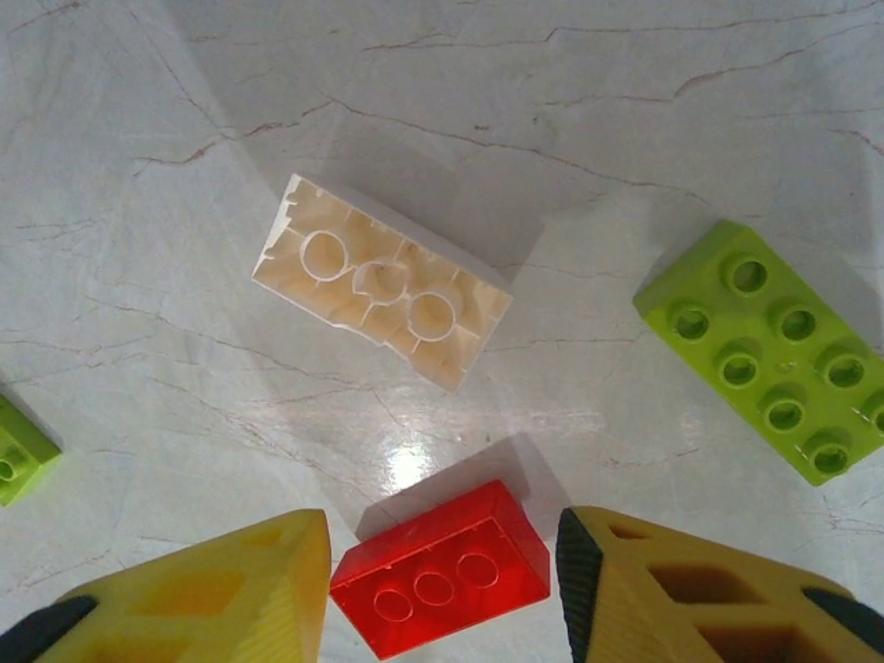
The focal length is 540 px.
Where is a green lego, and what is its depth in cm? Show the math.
Location: (767, 346)
Edges: (680, 257), (874, 449)
Size in pixels = sqrt((874 - 680)^2 + (449 - 257)^2) = 273 px
Actual size: about 6.5 cm
Depth = focal length * actual size / size in pixels = 540 * 6.5 / 273 = 12.9 cm
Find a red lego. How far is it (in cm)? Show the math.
Location: (442, 580)
Edges: (349, 620), (534, 531)
Size in pixels = sqrt((534 - 349)^2 + (620 - 531)^2) = 205 px
Actual size: about 6.7 cm
Depth = focal length * actual size / size in pixels = 540 * 6.7 / 205 = 17.6 cm
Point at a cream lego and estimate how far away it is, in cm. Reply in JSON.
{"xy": [380, 283], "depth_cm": 14.6}
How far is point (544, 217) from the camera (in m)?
0.15
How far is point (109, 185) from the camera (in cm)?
17.2
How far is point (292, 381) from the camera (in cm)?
18.0
